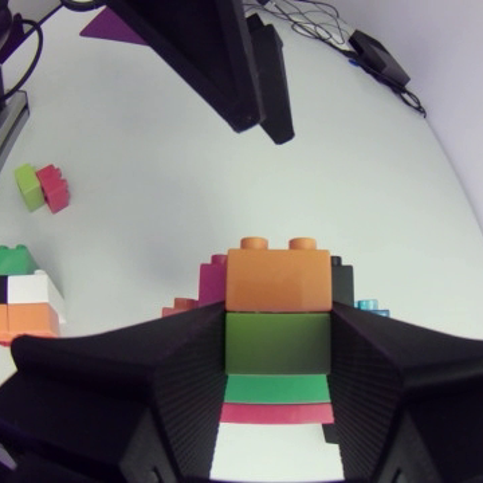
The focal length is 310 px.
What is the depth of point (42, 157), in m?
0.24
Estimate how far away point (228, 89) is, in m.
0.09
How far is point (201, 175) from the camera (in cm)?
33.0
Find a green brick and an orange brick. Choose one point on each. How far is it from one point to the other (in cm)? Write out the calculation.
Green brick: pixel (277, 342), depth: about 8.8 cm
Orange brick: pixel (277, 279), depth: about 9.2 cm
Gap in the image plane: about 1.9 cm
Depth gap = 9.2 - 8.8 = 0.4 cm
Straight-line distance = sqrt(gap in the image plane^2 + depth gap^2) = sqrt(1.9^2 + 0.4^2) = 1.9 cm
